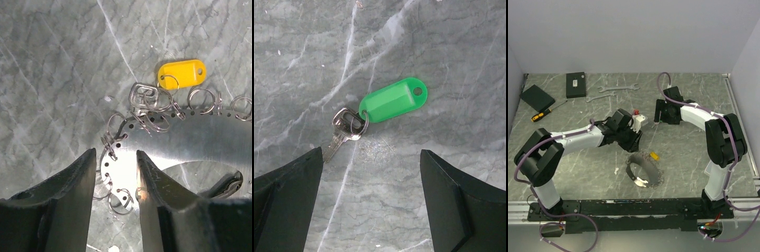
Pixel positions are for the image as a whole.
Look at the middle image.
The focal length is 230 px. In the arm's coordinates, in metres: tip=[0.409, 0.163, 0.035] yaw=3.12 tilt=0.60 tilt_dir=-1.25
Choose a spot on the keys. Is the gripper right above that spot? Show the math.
Keys: pixel (345, 126)
Going straight down, the gripper lands at: (380, 140)
Offset right in the image ≈ -0.026 m
Offset up in the image ≈ 0.009 m
Image right, in the arm's axes = (cos(yaw), sin(yaw)) = (cos(3.12), sin(3.12)) = (-1.000, 0.022)
Image up, in the arm's axes = (-sin(yaw), cos(yaw)) = (-0.022, -1.000)
Move = offset right × image right + offset up × image up = -0.026 × (-1.000, 0.022) + 0.009 × (-0.022, -1.000) = (0.026, -0.010) m
New position = tip + move = (0.409, 0.163) + (0.026, -0.010) = (0.435, 0.153) m
Distance to move = √(0.026² + (-0.010)²) = 0.028 m
Lined up (within 0.02 m)? 0.028 ≥ 0.02, so no
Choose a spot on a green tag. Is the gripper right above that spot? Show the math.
Green tag: pixel (392, 100)
Going straight down, the gripper lands at: (380, 140)
Offset right in the image ≈ 0.010 m
Offset up in the image ≈ 0.031 m
Image right, in the arm's axes = (cos(yaw), sin(yaw)) = (cos(3.12), sin(3.12)) = (-1.000, 0.022)
Image up, in the arm's axes = (-sin(yaw), cos(yaw)) = (-0.022, -1.000)
Move = offset right × image right + offset up × image up = 0.010 × (-1.000, 0.022) + 0.031 × (-0.022, -1.000) = (-0.011, -0.031) m
New position = tip + move = (0.409, 0.163) + (-0.011, -0.031) = (0.398, 0.132) m
Distance to move = √((-0.011)² + (-0.031)²) = 0.033 m
Lined up (within 0.02 m)? 0.033 ≥ 0.02, so no
